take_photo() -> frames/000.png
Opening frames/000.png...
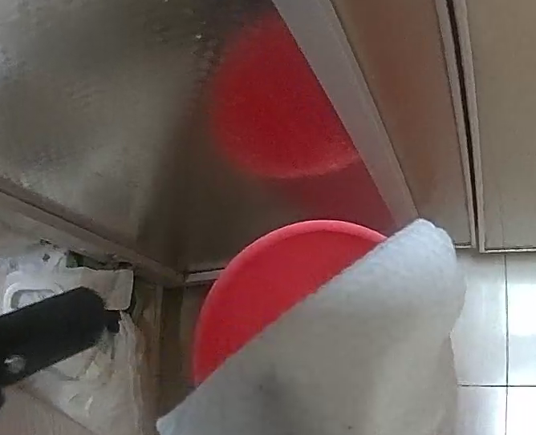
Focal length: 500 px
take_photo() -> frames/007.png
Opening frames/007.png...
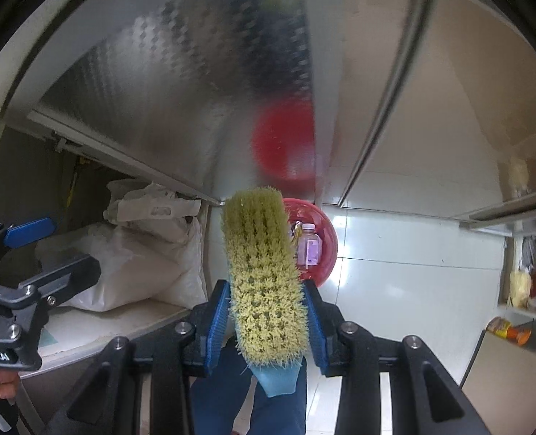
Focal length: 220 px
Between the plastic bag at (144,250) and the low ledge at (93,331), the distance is 255mm.
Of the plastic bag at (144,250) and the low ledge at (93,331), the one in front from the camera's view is the low ledge.
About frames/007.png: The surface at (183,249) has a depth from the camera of 626mm.
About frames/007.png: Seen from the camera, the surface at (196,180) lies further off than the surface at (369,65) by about 363mm.
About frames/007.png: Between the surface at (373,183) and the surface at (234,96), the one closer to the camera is the surface at (234,96).
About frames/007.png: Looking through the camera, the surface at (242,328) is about 88mm away.
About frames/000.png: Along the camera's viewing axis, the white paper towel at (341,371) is 123mm out.
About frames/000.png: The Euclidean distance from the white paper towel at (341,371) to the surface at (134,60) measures 178mm.
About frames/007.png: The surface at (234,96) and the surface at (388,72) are 130mm apart.
